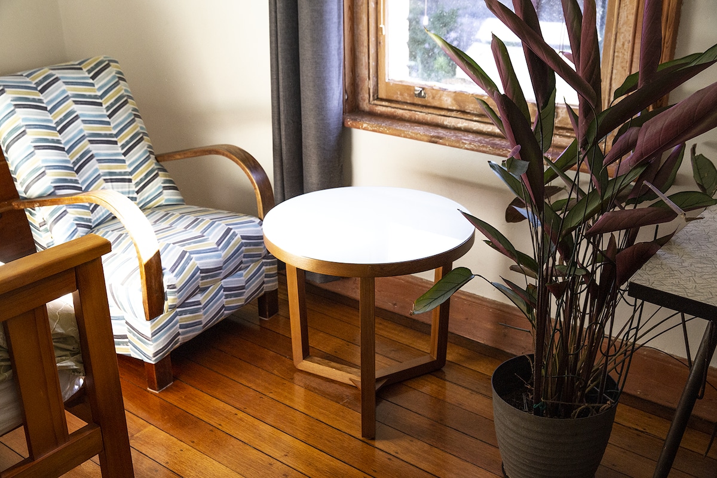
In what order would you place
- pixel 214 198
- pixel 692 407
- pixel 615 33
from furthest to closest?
pixel 214 198
pixel 615 33
pixel 692 407

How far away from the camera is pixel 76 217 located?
7.61 feet

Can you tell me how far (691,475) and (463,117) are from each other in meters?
1.27

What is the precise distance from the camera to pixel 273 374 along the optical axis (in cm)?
222

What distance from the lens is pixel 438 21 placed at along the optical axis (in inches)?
89.1

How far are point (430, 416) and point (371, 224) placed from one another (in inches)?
23.8

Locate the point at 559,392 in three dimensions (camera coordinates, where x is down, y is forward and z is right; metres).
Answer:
(0.37, 1.60, 0.48)

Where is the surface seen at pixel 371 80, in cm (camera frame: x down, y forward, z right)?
(-59, 248, 5)

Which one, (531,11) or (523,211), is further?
(523,211)

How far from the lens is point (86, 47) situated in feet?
9.98

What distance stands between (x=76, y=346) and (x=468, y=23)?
1537 millimetres

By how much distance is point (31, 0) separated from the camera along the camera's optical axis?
2.85 meters

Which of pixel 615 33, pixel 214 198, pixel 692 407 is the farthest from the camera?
pixel 214 198

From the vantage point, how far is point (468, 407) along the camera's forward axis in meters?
2.05

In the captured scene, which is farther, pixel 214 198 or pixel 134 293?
pixel 214 198

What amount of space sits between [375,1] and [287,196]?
780mm

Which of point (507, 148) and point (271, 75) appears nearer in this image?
point (507, 148)

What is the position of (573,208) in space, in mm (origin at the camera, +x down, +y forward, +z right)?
(-62, 1384, 444)

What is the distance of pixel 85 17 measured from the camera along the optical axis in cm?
298

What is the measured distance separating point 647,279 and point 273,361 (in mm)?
1380

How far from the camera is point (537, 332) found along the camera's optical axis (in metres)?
1.48

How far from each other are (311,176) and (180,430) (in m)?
1.00

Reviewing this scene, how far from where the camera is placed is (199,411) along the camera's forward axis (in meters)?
2.05
